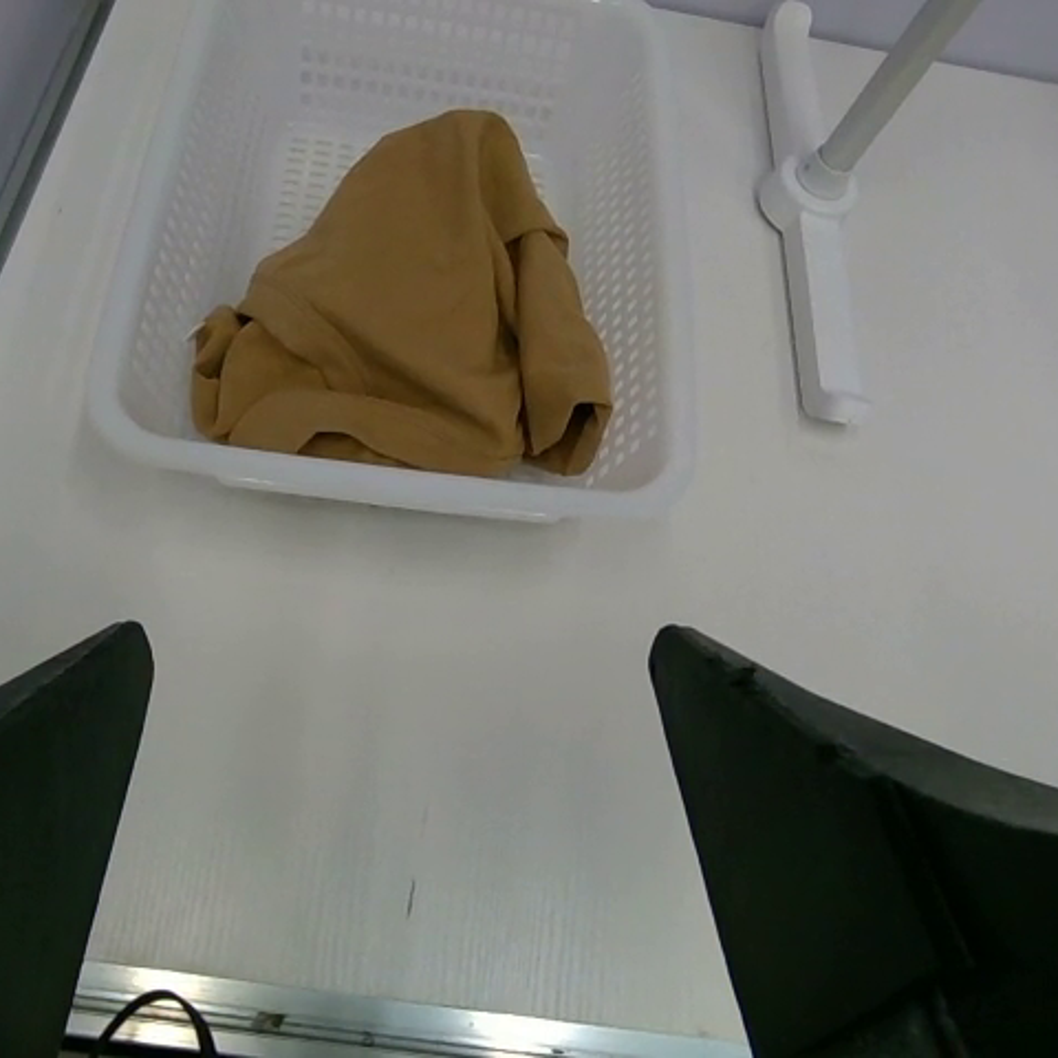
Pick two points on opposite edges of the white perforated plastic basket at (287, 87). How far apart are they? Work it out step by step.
Actual span ≈ 27.1 cm
Opposite edges: (120, 260), (686, 260)
Span in the image = 686 − 120 = 566 px
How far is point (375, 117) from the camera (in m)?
0.56
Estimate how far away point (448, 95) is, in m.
0.55
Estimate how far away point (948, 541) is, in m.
0.49
